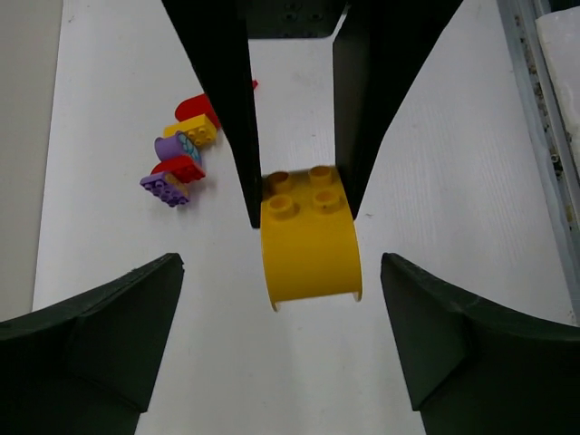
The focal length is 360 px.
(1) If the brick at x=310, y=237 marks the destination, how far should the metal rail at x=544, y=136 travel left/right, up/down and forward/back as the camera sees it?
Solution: left: 265mm, down: 98mm and back: 259mm
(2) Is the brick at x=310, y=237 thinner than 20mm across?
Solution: no
